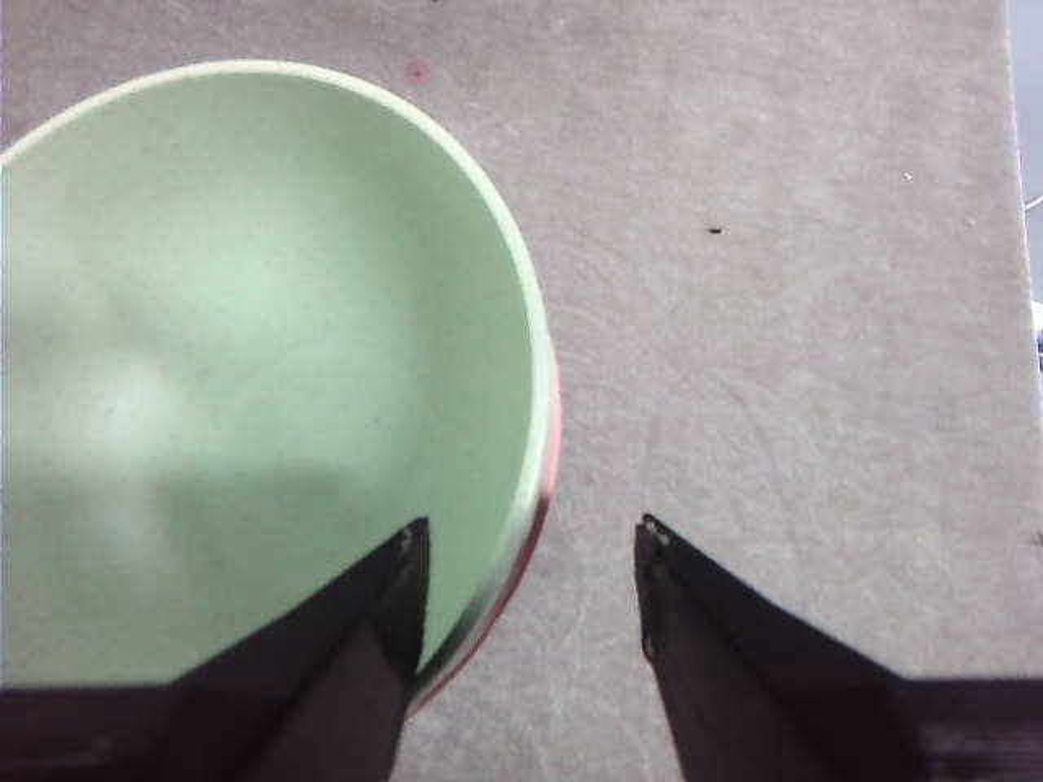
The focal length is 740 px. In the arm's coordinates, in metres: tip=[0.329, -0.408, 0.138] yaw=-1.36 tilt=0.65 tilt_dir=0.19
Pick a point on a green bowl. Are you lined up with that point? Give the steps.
Green bowl: at (277, 346)
Where the gripper would land if lowered straight down: (533, 544)
Gap right in the picture: about -0.072 m
Gap up in the picture: about 0.060 m
Picture right, in the arm's axes = (cos(yaw), sin(yaw)) = (cos(-1.36), sin(-1.36)) = (0.209, -0.978)
Picture up, in the arm's axes = (-sin(yaw), cos(yaw)) = (0.978, 0.209)
Move = gap right * picture right + gap up * picture up = -0.072 * (0.209, -0.978) + 0.060 * (0.978, 0.209) = (0.044, 0.083) m
New position = tip + move = (0.329, -0.408) + (0.044, 0.083) = (0.373, -0.325) m
Length of the move = sqrt(0.044^2 + 0.083^2) = 0.094 m
Lined up (within 0.02 m)? 0.094 >= 0.02, so no
